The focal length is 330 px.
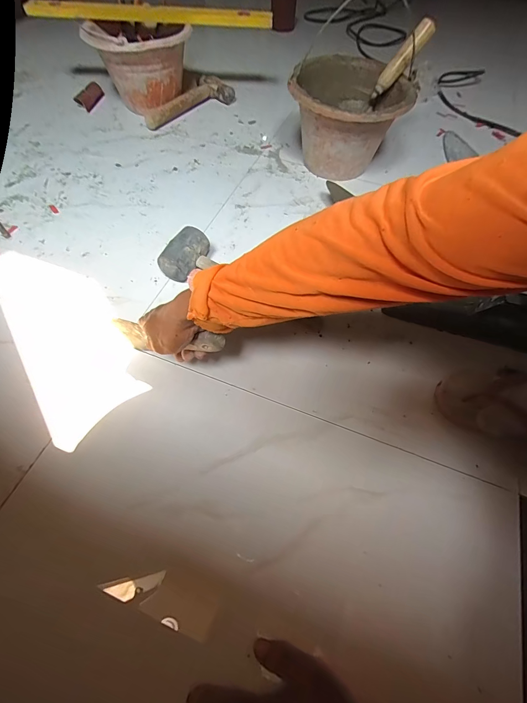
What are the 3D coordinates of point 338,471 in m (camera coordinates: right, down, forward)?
(0.099, 0.158, 0.428)

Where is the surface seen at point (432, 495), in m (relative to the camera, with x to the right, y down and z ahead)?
(0.215, 0.182, 0.413)

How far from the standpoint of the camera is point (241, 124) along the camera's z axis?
89.7 centimetres

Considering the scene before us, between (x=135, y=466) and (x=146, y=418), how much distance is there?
2.60 inches

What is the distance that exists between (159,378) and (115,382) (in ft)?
0.209

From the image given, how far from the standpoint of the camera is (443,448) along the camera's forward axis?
450 mm

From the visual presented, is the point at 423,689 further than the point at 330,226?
Yes

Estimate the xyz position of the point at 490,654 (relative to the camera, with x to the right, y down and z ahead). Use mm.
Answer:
(234, 311, 335)

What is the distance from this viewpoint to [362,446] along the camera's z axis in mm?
445

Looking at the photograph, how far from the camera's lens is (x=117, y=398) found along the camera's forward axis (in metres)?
0.472

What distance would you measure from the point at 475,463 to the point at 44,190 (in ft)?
3.190

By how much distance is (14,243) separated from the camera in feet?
2.089

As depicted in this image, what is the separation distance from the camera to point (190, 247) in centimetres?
55.8

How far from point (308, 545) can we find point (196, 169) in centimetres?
80.8

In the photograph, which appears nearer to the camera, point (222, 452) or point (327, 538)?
point (327, 538)

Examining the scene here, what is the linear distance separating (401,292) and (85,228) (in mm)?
654

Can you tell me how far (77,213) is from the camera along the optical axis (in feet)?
2.247

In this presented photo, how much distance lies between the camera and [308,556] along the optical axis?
1.240 ft

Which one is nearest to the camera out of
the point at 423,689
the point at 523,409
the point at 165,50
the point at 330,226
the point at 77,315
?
the point at 330,226

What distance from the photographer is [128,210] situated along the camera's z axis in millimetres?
695

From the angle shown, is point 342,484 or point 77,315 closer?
point 342,484

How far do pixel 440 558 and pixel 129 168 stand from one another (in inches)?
37.42

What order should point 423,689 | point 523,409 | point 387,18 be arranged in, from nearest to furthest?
point 423,689 → point 523,409 → point 387,18
